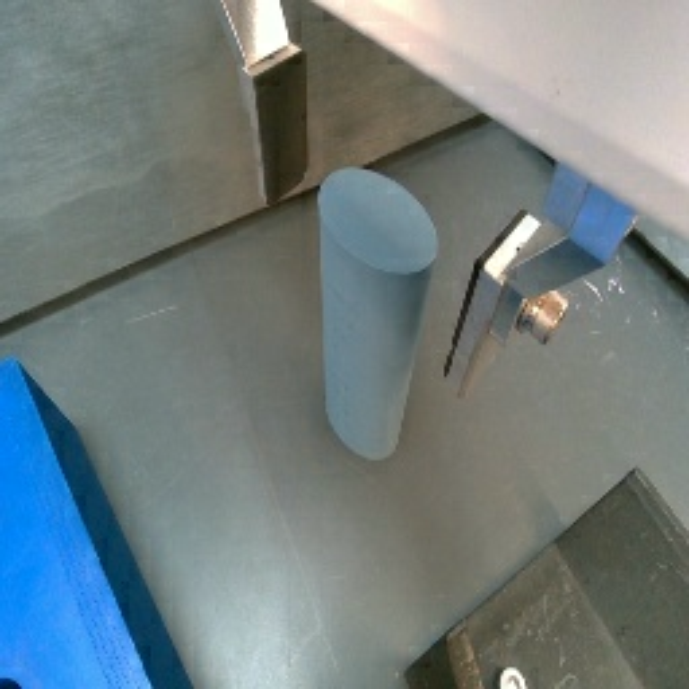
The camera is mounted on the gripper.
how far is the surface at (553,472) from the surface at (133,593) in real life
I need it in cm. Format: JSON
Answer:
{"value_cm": 18.6}
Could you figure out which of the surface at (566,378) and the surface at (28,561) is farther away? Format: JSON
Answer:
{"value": "surface at (566,378)"}
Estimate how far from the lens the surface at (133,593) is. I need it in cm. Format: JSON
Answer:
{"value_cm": 15.3}
